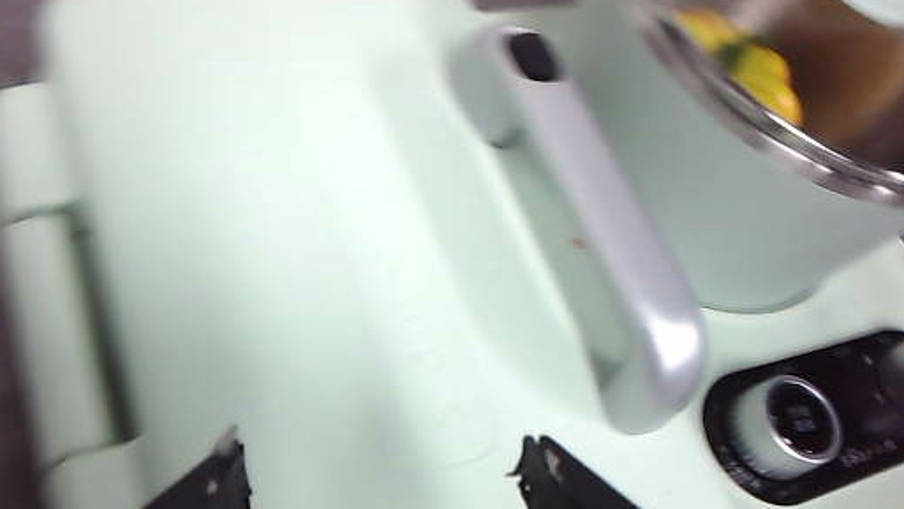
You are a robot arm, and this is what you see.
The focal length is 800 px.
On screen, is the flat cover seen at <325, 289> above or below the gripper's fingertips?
In the picture, the flat cover seen at <325, 289> is above the gripper's fingertips.

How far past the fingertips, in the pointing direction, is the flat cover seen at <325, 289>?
Around 0.121 m forward.

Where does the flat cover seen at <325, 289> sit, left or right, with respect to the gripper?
My answer: left.

